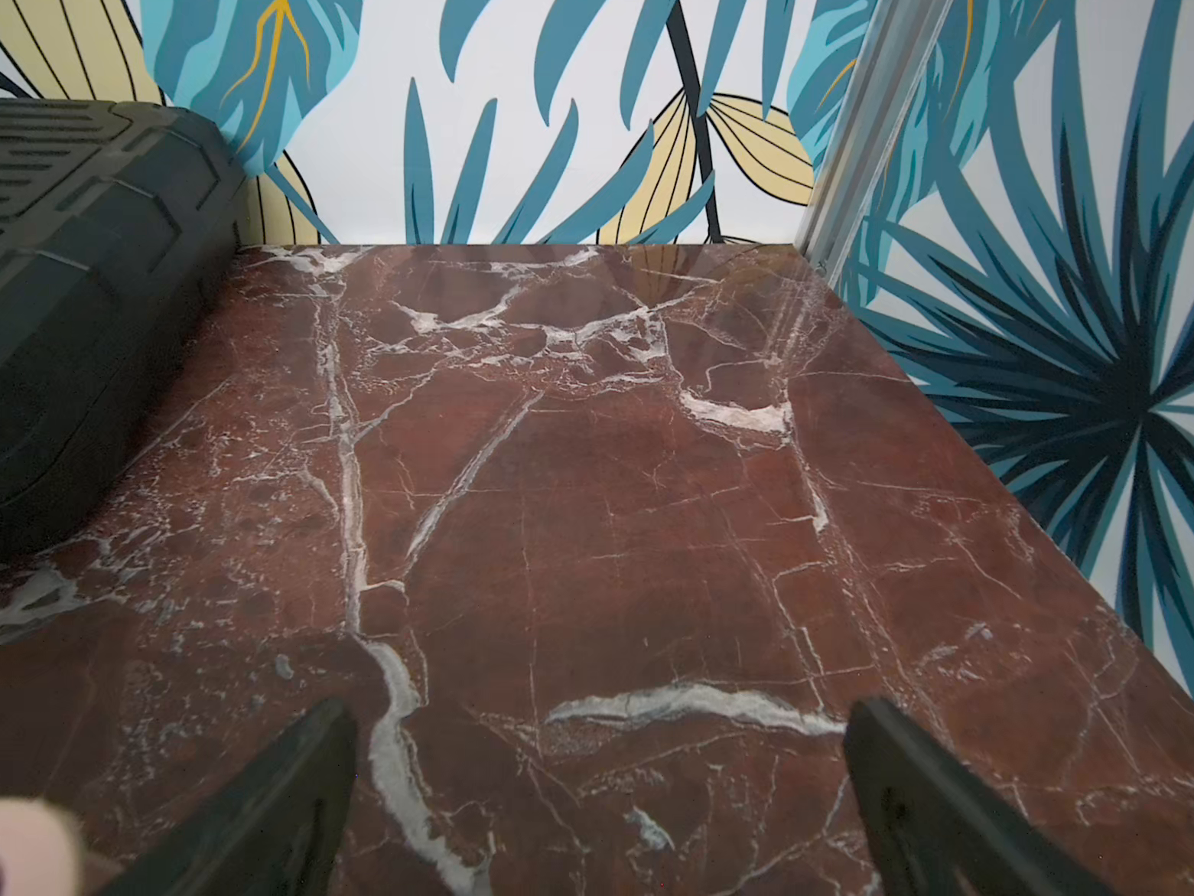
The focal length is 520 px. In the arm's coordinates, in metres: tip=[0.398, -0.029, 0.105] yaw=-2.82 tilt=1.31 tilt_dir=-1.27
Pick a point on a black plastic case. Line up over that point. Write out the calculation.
Black plastic case: at (58, 231)
Going straight down, the gripper lands at: (577, 849)
Offset right in the picture ≈ -0.224 m
Offset up in the picture ≈ 0.169 m
Picture right, in the arm's axes = (cos(yaw), sin(yaw)) = (cos(-2.82), sin(-2.82)) = (-0.949, -0.316)
Picture up, in the arm's axes = (-sin(yaw), cos(yaw)) = (0.316, -0.949)
Move = offset right × picture right + offset up × picture up = -0.224 × (-0.949, -0.316) + 0.169 × (0.316, -0.949) = (0.266, -0.090) m
New position = tip + move = (0.398, -0.029) + (0.266, -0.090) = (0.664, -0.119) m
Distance to move = √(0.266² + (-0.090)²) = 0.281 m
Lined up before the move (within 0.02 m)? 0.281 ≥ 0.02, so no
